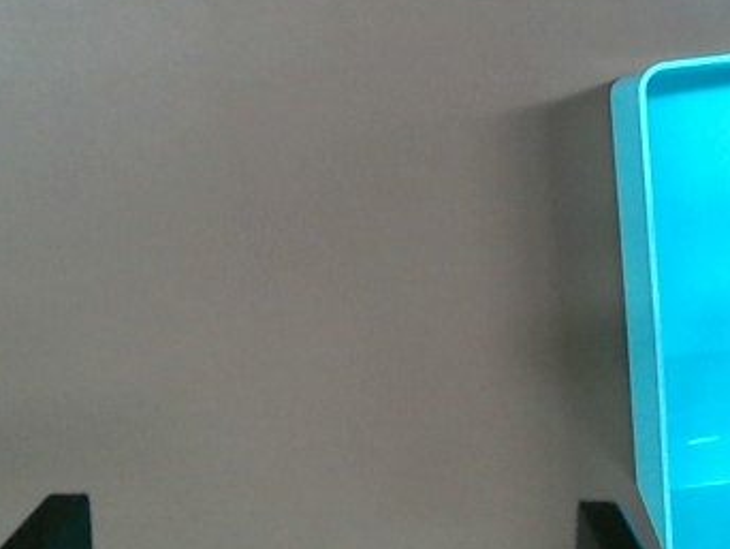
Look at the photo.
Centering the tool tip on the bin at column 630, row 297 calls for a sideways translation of seventeen centimetres right.
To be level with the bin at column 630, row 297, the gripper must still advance thirty-nine centimetres.
